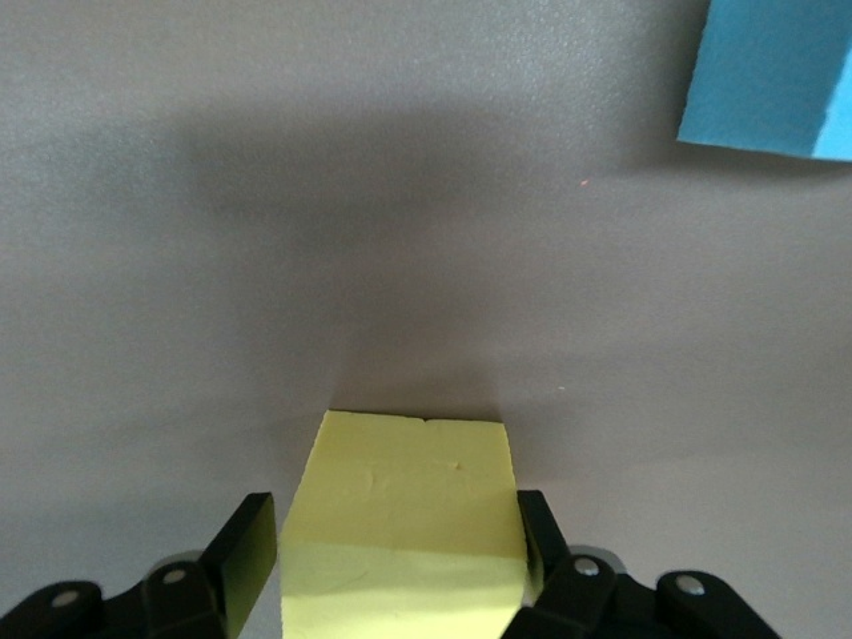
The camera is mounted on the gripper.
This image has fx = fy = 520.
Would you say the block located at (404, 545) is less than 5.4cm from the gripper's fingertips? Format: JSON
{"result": true}

